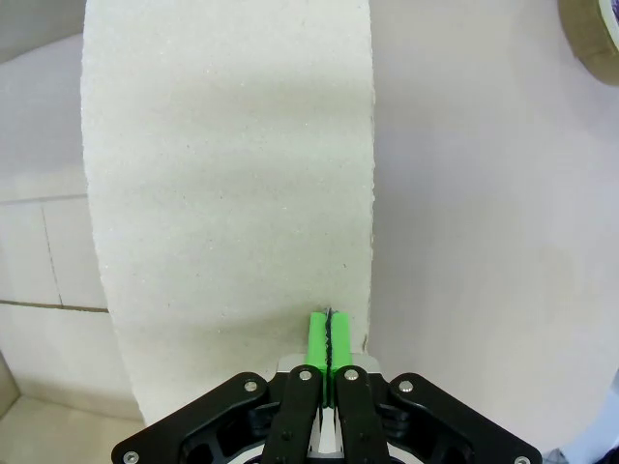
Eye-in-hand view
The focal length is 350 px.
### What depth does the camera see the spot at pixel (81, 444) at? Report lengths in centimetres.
About 23.4 centimetres.

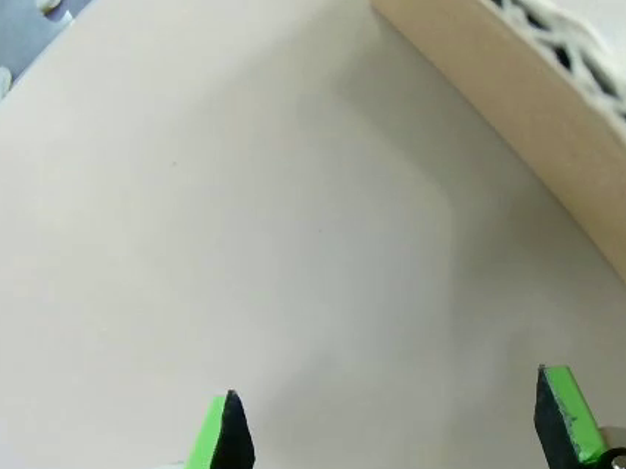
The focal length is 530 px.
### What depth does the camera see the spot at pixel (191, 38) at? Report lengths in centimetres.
About 29.6 centimetres.

